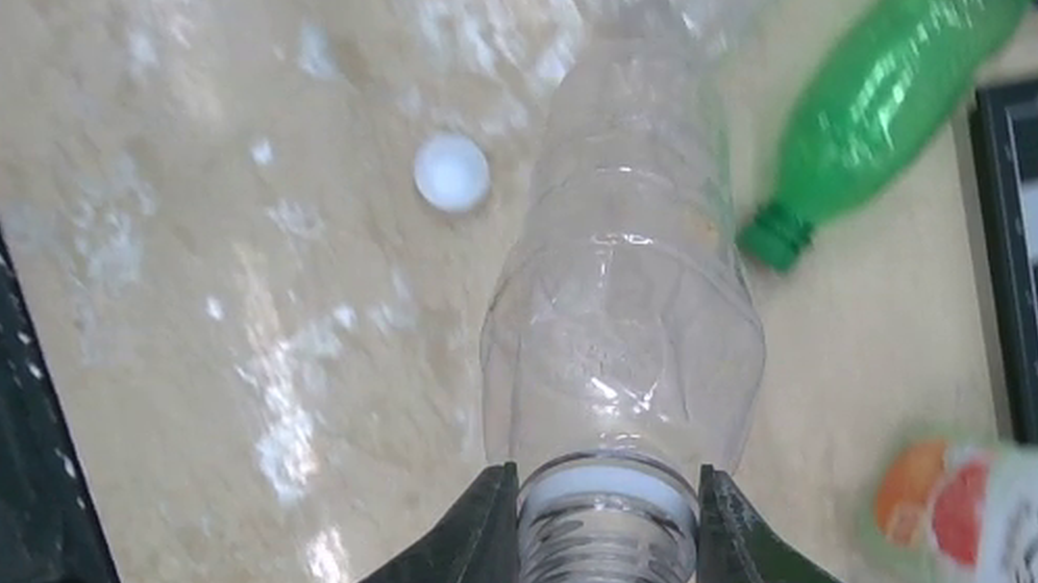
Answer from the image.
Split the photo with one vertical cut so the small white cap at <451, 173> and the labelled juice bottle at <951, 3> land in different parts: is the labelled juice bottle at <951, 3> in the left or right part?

Right

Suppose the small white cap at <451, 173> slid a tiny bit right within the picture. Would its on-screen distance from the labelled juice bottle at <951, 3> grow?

No

